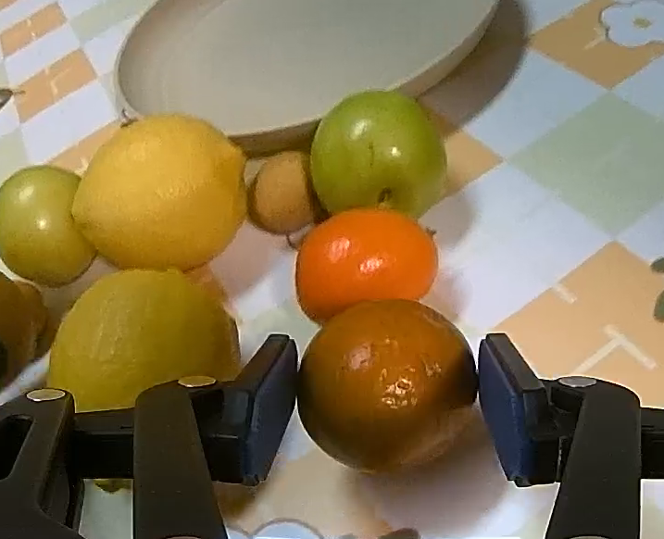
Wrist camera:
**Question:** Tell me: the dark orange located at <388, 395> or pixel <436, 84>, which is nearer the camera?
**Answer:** the dark orange located at <388, 395>

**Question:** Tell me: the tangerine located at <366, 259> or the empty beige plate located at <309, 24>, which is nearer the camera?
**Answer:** the tangerine

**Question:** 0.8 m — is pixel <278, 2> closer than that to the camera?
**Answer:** yes

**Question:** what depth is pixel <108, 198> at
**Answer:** 23.4 cm

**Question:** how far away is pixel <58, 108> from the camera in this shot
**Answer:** 37.7 cm

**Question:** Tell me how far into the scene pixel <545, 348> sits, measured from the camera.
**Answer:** 19.9 cm

